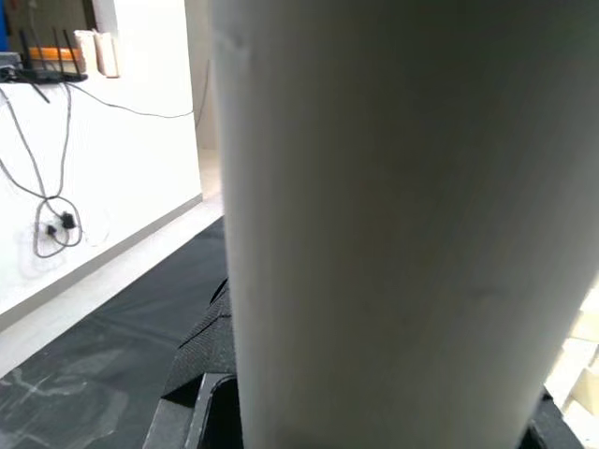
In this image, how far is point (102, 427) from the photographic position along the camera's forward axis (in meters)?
0.268

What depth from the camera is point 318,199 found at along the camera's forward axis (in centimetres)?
4.5

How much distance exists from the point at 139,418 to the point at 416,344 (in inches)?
11.46

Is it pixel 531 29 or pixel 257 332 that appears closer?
pixel 531 29

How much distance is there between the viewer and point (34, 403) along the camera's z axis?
28.2 centimetres

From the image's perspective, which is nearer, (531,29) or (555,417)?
(531,29)

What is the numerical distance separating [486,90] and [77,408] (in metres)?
0.342

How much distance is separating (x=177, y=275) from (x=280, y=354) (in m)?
0.405

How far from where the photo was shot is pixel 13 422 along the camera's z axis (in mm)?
269

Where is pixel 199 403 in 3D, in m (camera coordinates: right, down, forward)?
(-0.017, 0.031, 0.063)

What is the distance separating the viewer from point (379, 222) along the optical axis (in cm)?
4.5

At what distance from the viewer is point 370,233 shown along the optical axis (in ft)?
0.149

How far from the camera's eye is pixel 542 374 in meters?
0.059

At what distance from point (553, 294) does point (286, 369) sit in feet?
0.126

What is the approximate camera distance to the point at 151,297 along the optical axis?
396mm

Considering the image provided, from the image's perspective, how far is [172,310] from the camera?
38.2 cm

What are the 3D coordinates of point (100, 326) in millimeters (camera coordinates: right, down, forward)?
(-191, 101, 355)

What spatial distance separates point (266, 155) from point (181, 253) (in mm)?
458

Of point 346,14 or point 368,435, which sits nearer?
point 346,14

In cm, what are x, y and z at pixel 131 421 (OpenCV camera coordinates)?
(-12.4, 14.6, 27.3)

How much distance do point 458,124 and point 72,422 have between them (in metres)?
0.333
